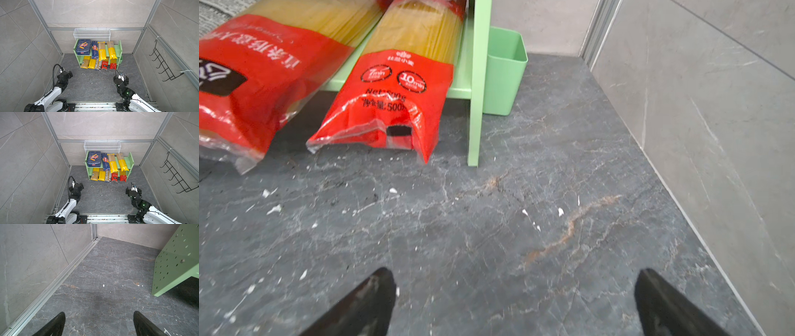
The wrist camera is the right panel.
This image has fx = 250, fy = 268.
From the hand's current position, the small green cup @ column 504, row 68 is to the left.
The photo places the small green cup @ column 504, row 68 at a depth of 13.5 inches.
In the wrist camera image, pointing straight at the small green cup @ column 504, row 68 requires the gripper to move up.
